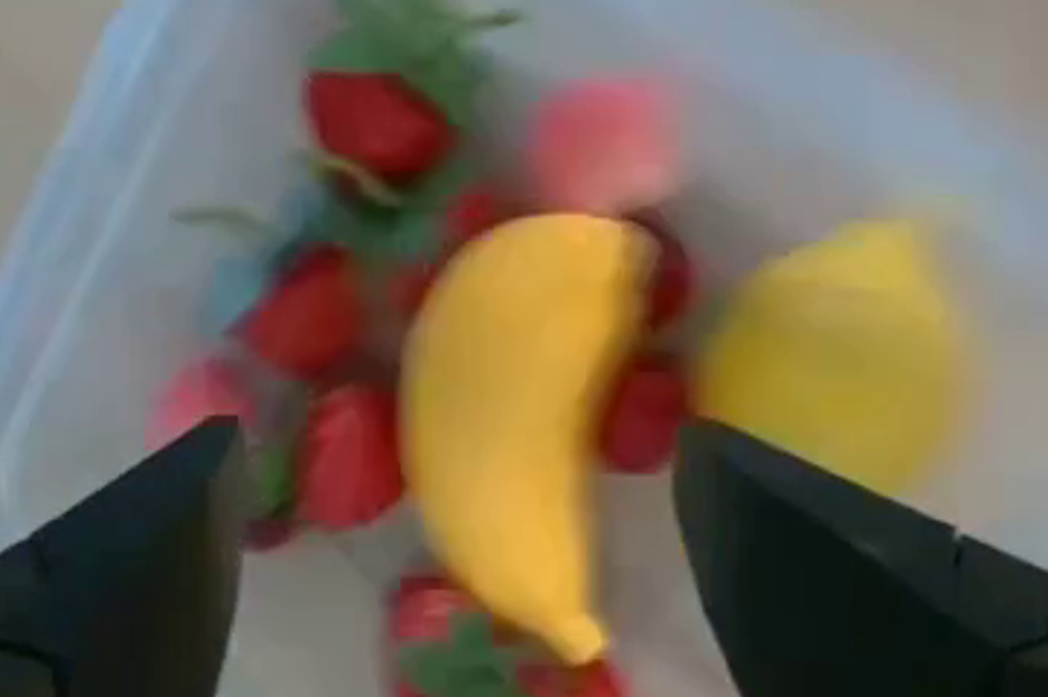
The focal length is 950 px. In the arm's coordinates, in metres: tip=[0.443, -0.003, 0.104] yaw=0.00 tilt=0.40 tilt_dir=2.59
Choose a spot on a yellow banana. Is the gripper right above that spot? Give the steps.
Yellow banana: at (509, 416)
Where the gripper would land: (588, 342)
Offset right in the image ≈ -0.014 m
Offset up in the image ≈ -0.014 m
Image right, in the arm's axes = (cos(yaw), sin(yaw)) = (cos(0.00), sin(0.00)) = (1.000, 0.000)
Image up, in the arm's axes = (-sin(yaw), cos(yaw)) = (0.000, 1.000)
Move = offset right × image right + offset up × image up = -0.014 × (1.000, 0.000) + (-0.014) × (0.000, 1.000) = (-0.014, -0.014) m
Target = tip + move = (0.443, -0.003) + (-0.014, -0.014) = (0.429, -0.017) m
Distance to move = √((-0.014)² + (-0.014)²) = 0.01980 m
Lined up (within 0.02 m)? 0.01980 < 0.02, so yes
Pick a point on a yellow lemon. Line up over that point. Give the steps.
Yellow lemon: at (837, 358)
Where the gripper would land: (588, 342)
Offset right in the image ≈ 0.044 m
Offset up in the image ≈ -0.001 m
Image right, in the arm's axes = (cos(yaw), sin(yaw)) = (cos(0.00), sin(0.00)) = (1.000, 0.000)
Image up, in the arm's axes = (-sin(yaw), cos(yaw)) = (0.000, 1.000)
Move = offset right × image right + offset up × image up = 0.044 × (1.000, 0.000) + (-0.001) × (0.000, 1.000) = (0.044, -0.001) m
Target = tip + move = (0.443, -0.003) + (0.044, -0.001) = (0.487, -0.004) m
Distance to move = √(0.044² + (-0.001)²) = 0.044 m
Lined up before moving (within 0.02 m)? 0.044 ≥ 0.02, so no
